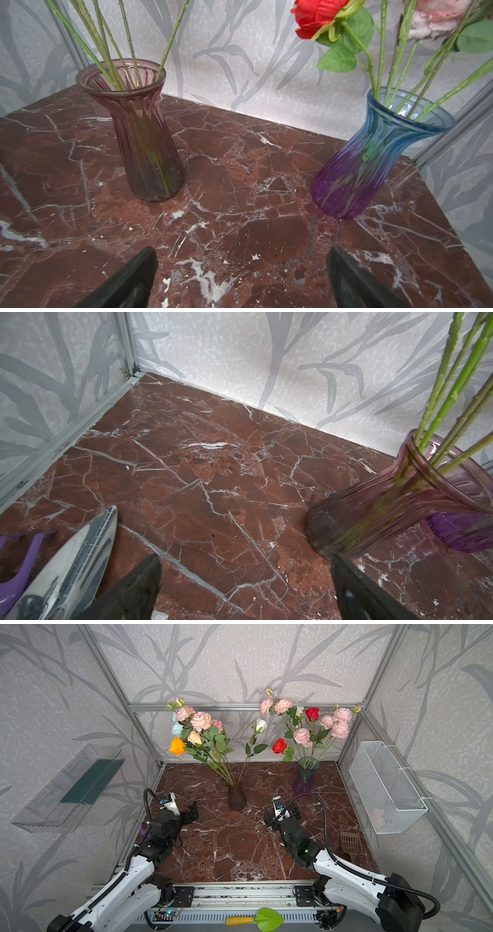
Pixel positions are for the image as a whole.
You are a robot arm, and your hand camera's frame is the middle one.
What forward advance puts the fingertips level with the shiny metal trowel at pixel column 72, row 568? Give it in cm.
about 6.6 cm
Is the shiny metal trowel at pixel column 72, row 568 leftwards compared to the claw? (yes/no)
yes
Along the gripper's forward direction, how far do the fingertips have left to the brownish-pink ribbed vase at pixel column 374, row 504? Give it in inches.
about 4.5 in
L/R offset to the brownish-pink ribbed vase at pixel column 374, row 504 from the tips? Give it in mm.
right: 167 mm
